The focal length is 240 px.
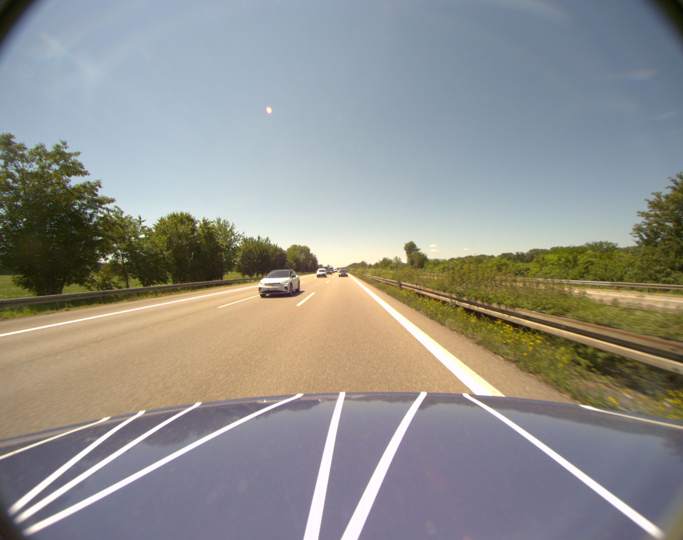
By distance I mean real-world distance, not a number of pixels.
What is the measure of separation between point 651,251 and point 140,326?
115 ft

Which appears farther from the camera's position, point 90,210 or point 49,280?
point 90,210

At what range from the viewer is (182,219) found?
28.9 metres

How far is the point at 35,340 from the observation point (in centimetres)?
652

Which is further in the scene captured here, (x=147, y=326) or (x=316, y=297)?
(x=316, y=297)

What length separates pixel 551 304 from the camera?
4.89 m

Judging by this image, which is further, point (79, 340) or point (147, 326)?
point (147, 326)

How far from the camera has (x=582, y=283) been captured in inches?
881

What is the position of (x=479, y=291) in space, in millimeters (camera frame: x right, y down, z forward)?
(3717, 515, 6495)

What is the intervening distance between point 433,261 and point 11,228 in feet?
235

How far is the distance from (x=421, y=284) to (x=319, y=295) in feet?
22.4

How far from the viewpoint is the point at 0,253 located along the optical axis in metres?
13.3

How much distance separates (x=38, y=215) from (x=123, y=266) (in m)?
8.70

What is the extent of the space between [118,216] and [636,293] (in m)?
42.6

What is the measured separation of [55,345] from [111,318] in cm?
397

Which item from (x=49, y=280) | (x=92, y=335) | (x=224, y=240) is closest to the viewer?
(x=92, y=335)

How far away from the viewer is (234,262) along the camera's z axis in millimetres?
39381

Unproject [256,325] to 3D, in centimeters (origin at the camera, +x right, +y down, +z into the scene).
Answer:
(-264, 162, 735)

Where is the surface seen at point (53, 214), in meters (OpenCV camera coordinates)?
(-17.34, -3.48, 14.37)

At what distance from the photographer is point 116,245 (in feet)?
70.1

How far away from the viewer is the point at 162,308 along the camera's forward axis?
11.8 metres

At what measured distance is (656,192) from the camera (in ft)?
67.0

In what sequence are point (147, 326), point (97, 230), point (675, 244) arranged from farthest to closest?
point (675, 244) → point (97, 230) → point (147, 326)
